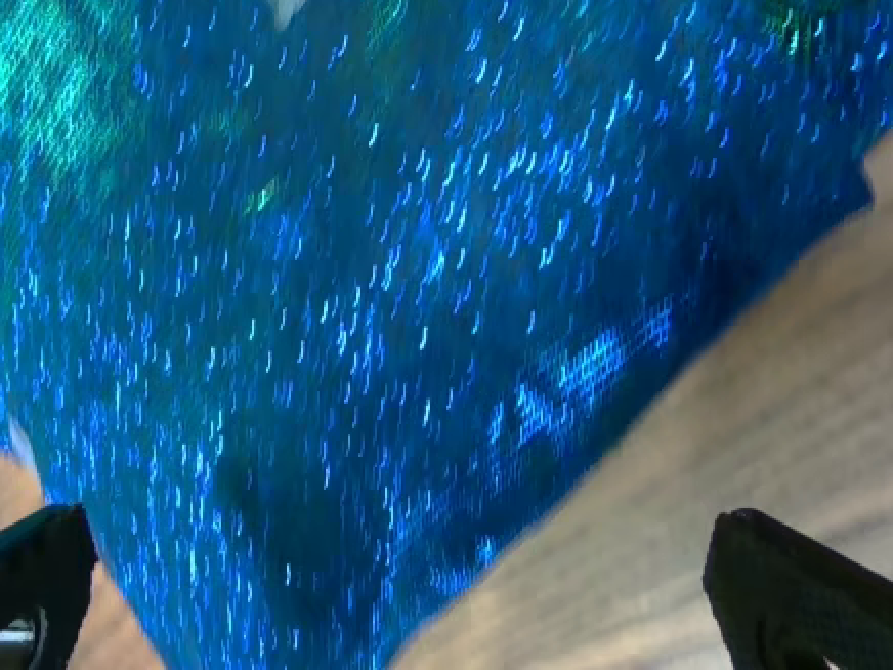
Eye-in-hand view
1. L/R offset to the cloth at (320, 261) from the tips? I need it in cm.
Left 2.0 cm.
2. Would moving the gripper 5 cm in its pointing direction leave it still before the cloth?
Yes.
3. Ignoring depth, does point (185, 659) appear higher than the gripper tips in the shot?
No.
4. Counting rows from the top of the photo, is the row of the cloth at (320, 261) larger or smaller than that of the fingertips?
Smaller.
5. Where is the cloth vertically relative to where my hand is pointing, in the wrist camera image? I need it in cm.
Up 1.1 cm.
